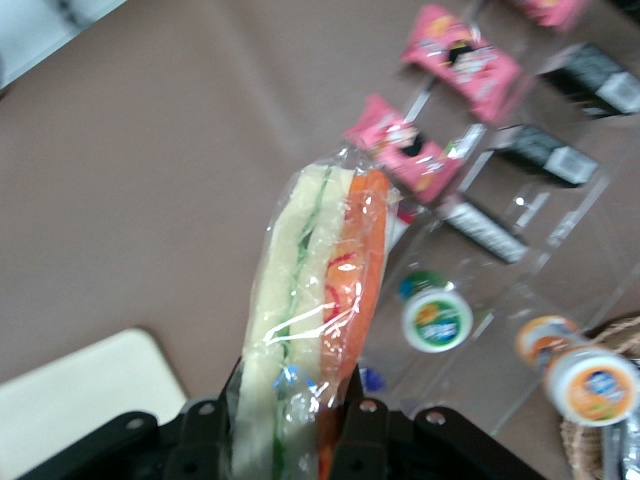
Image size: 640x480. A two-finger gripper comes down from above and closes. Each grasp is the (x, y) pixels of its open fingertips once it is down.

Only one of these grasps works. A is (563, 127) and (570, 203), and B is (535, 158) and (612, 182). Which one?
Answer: A

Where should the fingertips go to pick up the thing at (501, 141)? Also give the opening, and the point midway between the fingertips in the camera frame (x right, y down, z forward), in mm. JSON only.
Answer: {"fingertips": [[518, 183], [553, 131]], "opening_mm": 54, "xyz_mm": [195, -76, 352]}

